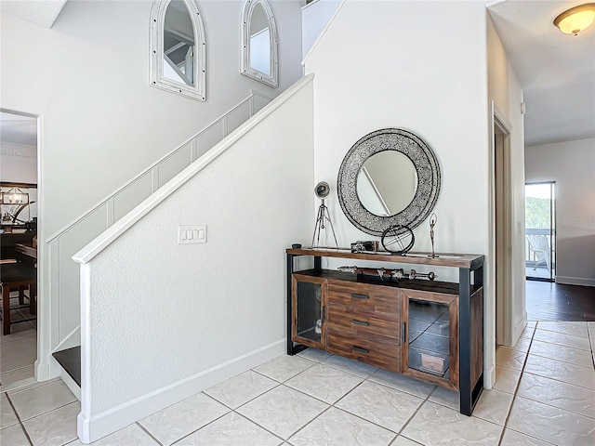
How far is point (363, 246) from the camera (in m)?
2.615
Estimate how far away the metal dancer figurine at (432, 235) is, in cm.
258.0
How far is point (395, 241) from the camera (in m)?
2.742
